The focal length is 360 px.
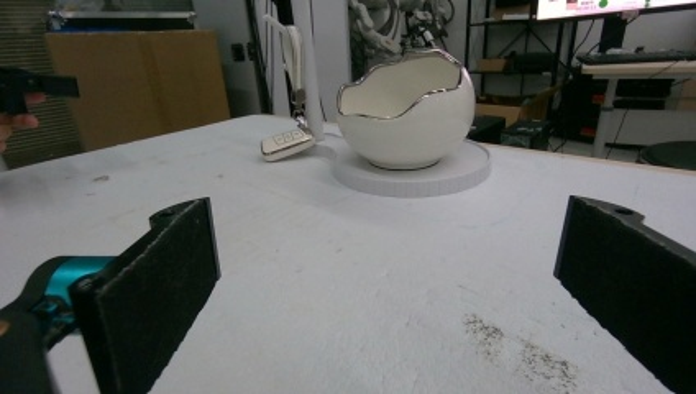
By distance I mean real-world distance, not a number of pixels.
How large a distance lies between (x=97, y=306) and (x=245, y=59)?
238.4 centimetres

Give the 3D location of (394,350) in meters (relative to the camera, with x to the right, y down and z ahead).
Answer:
(0.022, 0.072, 0.165)

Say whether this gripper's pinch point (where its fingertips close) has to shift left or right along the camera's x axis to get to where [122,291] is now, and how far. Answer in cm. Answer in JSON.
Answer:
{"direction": "left", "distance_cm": 4.6}

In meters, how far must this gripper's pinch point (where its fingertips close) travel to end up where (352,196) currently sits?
0.220

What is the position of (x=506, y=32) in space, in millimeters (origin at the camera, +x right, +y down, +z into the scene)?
(1331, -1379, 2971)

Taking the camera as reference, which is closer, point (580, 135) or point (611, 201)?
point (611, 201)

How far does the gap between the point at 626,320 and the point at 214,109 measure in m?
2.178

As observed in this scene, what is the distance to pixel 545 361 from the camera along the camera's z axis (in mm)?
153

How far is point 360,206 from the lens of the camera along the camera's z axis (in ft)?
1.020

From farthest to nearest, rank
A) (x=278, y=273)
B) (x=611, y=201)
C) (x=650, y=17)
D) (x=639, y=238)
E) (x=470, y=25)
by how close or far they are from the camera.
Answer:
(x=470, y=25), (x=650, y=17), (x=611, y=201), (x=278, y=273), (x=639, y=238)

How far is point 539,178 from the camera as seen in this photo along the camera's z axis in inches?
13.30

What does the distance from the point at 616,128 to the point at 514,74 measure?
1401 mm

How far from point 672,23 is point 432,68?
288.5 centimetres

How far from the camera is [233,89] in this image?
234.5 cm

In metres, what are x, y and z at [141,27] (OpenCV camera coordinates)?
(-1.138, -0.939, 1.960)

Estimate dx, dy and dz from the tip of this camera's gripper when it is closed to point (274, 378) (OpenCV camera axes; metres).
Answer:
(-0.041, 0.073, 0.044)

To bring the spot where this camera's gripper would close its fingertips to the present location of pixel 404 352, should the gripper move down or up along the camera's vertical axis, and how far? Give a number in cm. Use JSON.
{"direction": "down", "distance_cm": 6.5}

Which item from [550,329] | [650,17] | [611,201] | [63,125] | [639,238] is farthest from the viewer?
[650,17]

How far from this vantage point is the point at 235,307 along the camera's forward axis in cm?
20.0

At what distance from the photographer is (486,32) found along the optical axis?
3047 millimetres

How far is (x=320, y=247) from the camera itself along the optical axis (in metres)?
0.253

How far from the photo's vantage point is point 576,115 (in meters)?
2.421

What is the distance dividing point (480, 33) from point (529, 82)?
2.022 ft

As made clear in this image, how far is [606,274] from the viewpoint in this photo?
7.6cm

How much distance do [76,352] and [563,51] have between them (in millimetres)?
3338

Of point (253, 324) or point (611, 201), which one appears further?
point (611, 201)

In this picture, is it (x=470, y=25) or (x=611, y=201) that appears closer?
(x=611, y=201)
